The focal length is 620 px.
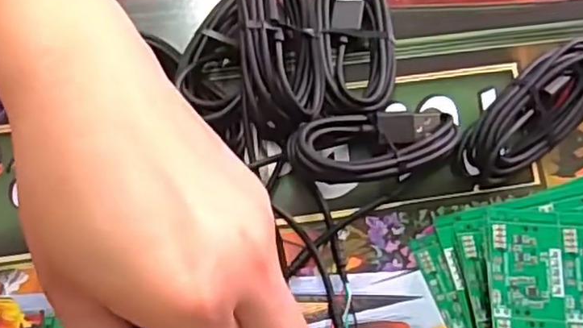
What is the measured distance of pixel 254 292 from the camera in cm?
19.5

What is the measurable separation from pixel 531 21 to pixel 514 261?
12.6 centimetres

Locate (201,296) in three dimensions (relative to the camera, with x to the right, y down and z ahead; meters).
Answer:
(-0.027, 0.039, 0.180)

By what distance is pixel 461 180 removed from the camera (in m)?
0.274

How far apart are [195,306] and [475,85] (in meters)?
0.174

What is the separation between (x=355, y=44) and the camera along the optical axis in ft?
0.939

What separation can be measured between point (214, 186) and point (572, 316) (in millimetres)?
133

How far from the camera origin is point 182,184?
18.8cm

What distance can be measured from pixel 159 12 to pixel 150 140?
12.6cm

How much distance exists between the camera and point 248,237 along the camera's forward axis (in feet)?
0.637

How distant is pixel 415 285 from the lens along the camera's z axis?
0.260m

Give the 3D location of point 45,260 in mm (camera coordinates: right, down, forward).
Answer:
(-78, 30, 190)

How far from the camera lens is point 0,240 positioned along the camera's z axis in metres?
0.254

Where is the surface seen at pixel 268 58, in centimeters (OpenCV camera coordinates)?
(-1.0, -4.3, 25.1)

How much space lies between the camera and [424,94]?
0.941ft

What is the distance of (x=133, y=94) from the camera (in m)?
0.195
